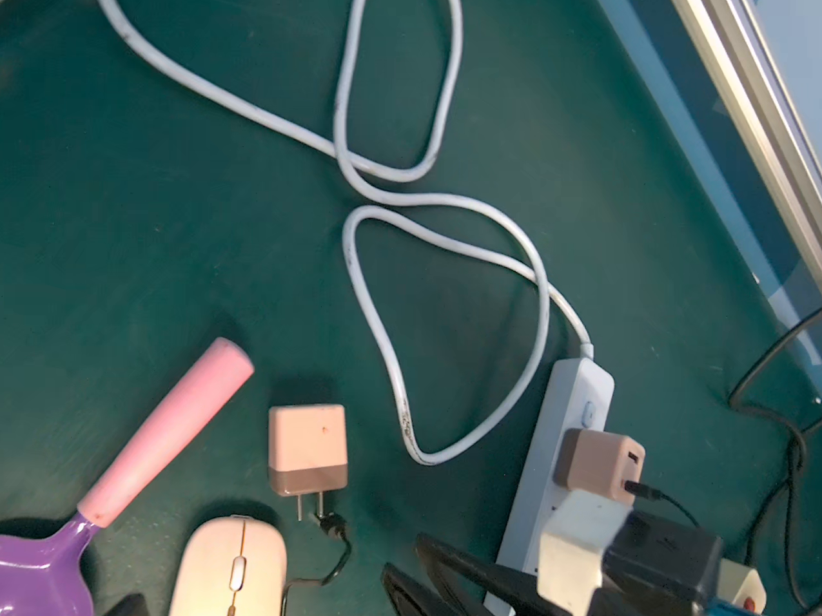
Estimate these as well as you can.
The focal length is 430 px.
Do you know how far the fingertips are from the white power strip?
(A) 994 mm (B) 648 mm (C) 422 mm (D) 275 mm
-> (D) 275 mm
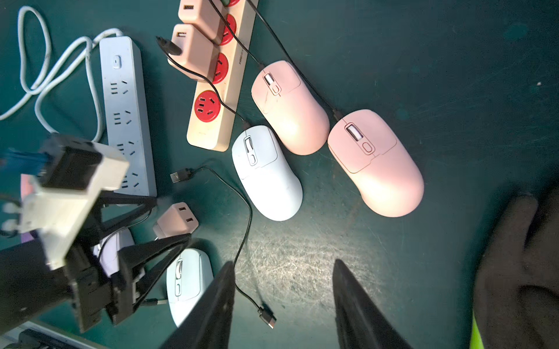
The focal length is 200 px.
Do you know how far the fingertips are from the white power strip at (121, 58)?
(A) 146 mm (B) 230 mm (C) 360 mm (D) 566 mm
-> (C) 360 mm
